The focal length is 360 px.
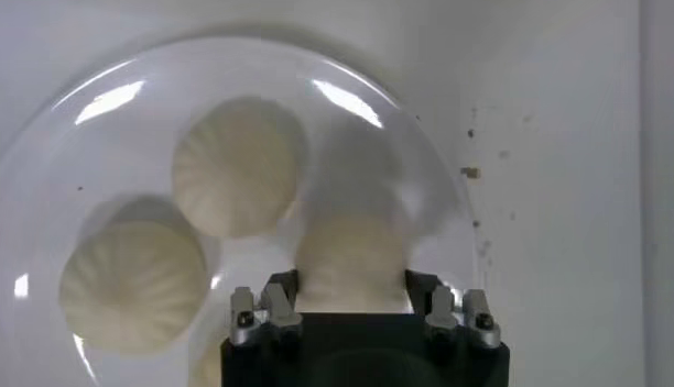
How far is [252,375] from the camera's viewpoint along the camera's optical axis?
12.9 cm

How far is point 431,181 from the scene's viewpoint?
0.263 m

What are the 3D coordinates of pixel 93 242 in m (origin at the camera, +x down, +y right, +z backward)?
(0.032, -0.157, -0.230)

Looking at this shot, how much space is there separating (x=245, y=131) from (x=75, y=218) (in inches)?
4.85

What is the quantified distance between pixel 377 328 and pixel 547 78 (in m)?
0.257

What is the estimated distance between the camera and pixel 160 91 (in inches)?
9.05

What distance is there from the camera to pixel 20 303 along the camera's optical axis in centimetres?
22.5

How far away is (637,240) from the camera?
0.301 m

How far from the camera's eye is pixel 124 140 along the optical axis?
23.3 cm

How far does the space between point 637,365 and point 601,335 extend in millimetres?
41

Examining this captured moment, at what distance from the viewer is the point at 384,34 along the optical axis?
10.77 inches

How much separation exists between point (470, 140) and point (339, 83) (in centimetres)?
11.5

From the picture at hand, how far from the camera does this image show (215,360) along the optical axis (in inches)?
9.37

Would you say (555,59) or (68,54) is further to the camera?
(555,59)

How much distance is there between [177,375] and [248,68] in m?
0.213

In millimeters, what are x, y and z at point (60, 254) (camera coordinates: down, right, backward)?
(40, -180, -231)

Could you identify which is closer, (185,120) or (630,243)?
(185,120)

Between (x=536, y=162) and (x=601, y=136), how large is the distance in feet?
0.212

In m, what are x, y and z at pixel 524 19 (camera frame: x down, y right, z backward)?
(-0.141, 0.152, -0.290)

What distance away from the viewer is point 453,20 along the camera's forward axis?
0.281 metres

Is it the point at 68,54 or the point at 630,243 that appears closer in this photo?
the point at 68,54
